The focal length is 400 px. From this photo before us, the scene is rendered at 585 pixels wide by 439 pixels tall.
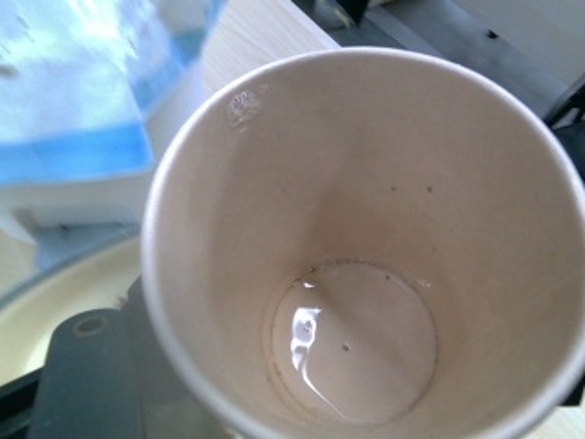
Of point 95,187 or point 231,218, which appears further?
point 95,187

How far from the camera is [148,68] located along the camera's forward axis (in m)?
0.165

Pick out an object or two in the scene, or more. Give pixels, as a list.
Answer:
- paper cup (362, 209)

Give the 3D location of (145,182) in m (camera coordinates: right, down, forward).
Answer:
(-0.094, -0.024, 0.259)

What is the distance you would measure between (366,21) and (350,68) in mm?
1888

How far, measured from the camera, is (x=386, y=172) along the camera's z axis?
0.119 m

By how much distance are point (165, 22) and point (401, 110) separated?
12.9cm

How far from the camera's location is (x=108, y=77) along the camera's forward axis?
0.140 metres

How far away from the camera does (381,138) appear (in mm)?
108

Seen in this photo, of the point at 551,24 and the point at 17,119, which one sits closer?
the point at 17,119

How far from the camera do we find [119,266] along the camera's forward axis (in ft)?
0.659

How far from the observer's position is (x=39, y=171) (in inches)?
6.37

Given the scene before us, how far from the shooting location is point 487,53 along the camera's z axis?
1.755 metres

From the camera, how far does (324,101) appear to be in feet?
0.322

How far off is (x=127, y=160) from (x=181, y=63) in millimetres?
67

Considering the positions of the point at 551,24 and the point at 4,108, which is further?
the point at 551,24

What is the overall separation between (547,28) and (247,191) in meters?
1.623

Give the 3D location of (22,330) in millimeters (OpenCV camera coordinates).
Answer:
(-118, 49, 178)
